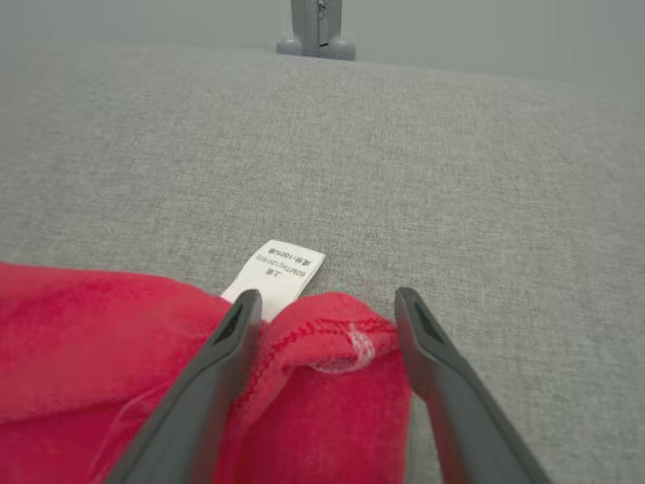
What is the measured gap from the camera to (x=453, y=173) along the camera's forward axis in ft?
0.54

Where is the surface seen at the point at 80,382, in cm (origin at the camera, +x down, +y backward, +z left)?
(4.1, -9.3, 7.1)

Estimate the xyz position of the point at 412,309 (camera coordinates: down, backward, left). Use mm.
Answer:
(19, -94, -26)

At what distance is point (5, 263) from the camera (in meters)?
0.12

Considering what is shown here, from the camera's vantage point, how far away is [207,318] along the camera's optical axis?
0.340 ft

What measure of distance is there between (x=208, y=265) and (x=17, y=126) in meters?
0.15

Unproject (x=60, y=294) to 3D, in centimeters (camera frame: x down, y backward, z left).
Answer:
(1.8, -10.9, 8.8)

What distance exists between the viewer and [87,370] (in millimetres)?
95

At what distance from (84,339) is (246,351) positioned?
5.7 centimetres

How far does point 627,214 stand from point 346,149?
13.6cm

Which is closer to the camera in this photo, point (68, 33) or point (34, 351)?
point (34, 351)

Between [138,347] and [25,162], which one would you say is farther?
[25,162]

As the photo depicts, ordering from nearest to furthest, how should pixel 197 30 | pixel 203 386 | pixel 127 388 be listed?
pixel 203 386 < pixel 127 388 < pixel 197 30

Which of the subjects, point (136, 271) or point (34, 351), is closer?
point (34, 351)

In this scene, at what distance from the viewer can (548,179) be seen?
0.537ft

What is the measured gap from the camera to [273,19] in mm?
482

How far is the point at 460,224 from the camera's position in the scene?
0.473 feet

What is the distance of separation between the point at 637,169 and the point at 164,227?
9.32 inches

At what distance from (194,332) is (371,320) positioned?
0.06m

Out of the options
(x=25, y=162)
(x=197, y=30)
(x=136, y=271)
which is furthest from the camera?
(x=197, y=30)

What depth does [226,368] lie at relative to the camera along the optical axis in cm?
7.6

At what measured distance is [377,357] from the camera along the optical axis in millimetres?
99

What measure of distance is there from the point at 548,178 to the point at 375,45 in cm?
41.4
